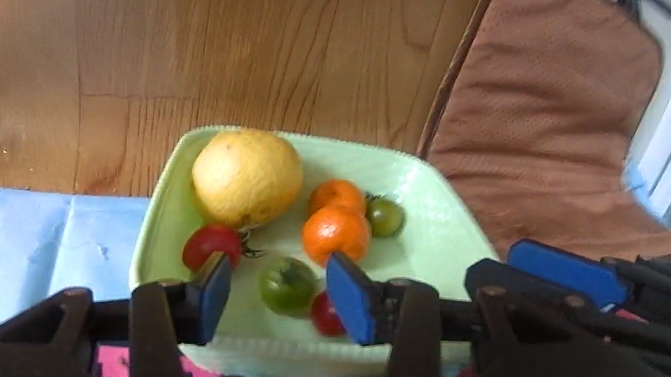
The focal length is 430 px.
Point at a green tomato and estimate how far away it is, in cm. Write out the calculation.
Pixel: (288, 285)
Edges: (272, 311), (301, 261)
Span in the image = √((301 - 272)² + (311 - 261)²) = 58 px
Physical span ≈ 2.9 cm
Distance from the camera = focal length × physical span / span in the image = 430 × 2.9 / 58 = 21.5 cm
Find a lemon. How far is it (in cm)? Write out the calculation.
Pixel: (247, 176)
Edges: (194, 184), (302, 171)
Span in the image = √((302 - 194)² + (184 - 171)²) = 109 px
Physical span ≈ 6.2 cm
Distance from the camera = focal length × physical span / span in the image = 430 × 6.2 / 109 = 24.5 cm
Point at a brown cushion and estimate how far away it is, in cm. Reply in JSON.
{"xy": [552, 79], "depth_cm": 34.3}
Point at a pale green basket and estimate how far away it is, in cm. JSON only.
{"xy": [260, 344], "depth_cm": 13.4}
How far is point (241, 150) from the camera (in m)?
0.232
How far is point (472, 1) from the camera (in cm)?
30.5
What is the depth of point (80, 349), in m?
0.071
